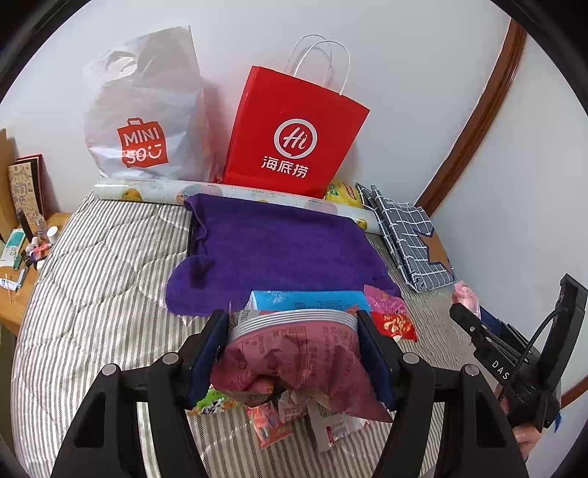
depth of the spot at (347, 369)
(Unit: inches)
3.0 in from the camera.

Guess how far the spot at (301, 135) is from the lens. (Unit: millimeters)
Close to 386 mm.

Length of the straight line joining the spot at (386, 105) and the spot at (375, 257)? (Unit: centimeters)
Somewhere around 40.0 cm.

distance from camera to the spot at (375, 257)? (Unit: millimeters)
Depth: 405 mm.

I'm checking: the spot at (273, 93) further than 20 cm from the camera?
Yes.

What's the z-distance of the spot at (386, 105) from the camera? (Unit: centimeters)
That's 44.7 cm.

